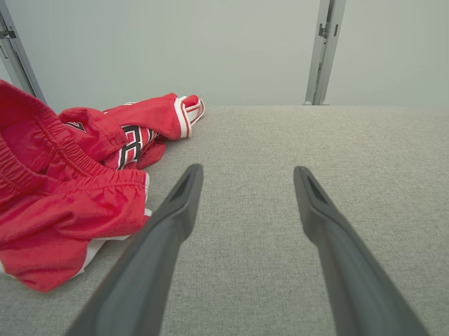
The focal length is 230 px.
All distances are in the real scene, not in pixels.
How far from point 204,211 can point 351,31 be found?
0.792 metres

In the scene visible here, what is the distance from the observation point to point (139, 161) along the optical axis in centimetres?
29.0

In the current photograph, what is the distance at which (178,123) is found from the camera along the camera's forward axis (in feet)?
1.065

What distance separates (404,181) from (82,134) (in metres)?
0.371

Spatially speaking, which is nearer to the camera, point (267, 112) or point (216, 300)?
point (216, 300)

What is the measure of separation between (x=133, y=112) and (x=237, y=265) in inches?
8.44

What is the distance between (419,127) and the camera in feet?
1.182

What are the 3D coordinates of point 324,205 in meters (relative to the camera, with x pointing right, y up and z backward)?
(0.035, -0.013, -0.078)

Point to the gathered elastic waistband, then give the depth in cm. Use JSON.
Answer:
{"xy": [96, 179], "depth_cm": 20.8}

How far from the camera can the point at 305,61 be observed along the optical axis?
29.51 inches

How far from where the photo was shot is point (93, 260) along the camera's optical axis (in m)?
0.205

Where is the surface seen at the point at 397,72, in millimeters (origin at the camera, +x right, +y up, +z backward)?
(625, 344, -752)

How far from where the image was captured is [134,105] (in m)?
0.307

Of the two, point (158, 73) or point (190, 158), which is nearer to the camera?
point (190, 158)

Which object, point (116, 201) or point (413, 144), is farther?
point (413, 144)

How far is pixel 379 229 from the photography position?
0.690 feet

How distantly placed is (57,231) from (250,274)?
15.6 cm

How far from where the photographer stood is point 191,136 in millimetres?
359
